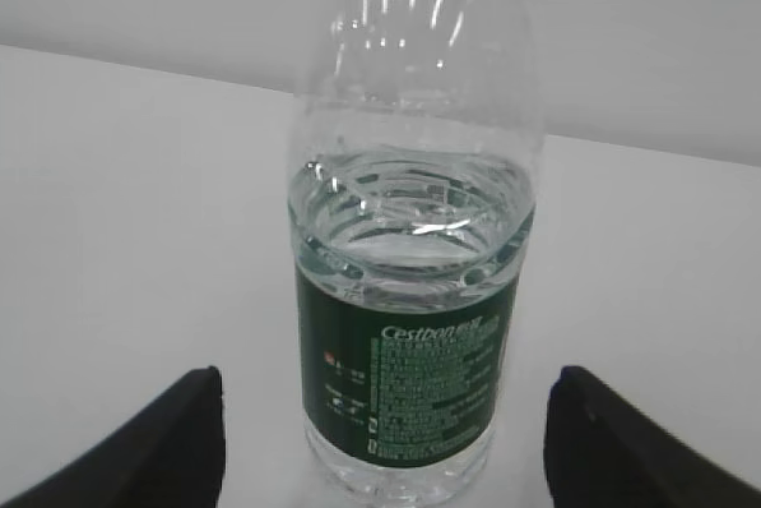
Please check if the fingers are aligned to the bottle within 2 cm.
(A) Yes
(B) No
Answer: B
